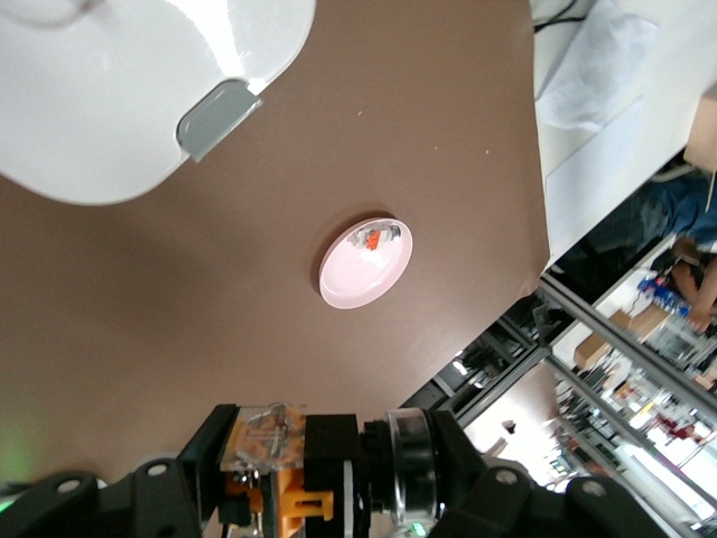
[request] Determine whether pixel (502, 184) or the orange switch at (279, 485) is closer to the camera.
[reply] orange switch at (279, 485)
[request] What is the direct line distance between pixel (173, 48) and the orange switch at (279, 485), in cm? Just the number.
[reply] 25.9
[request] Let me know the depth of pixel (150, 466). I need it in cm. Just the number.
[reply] 11.0
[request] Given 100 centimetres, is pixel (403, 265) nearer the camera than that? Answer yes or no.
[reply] Yes
